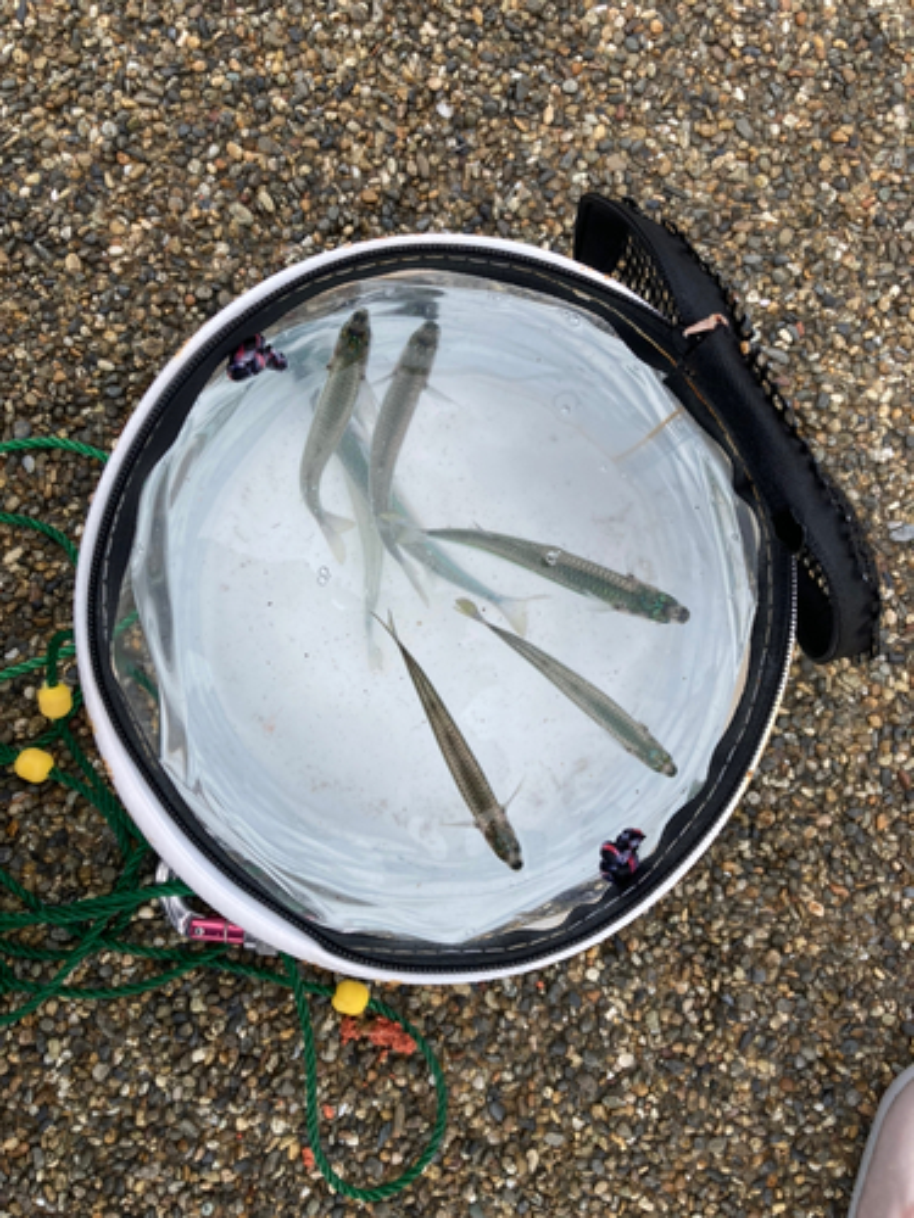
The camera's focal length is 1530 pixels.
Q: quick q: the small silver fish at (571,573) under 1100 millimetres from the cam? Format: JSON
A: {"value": true}
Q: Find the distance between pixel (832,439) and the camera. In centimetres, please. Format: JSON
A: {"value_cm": 54.3}
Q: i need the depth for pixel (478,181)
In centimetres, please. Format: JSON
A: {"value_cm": 53.1}
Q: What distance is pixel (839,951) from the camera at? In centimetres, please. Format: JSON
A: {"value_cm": 52.9}
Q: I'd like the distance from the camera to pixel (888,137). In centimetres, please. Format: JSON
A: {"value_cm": 55.3}
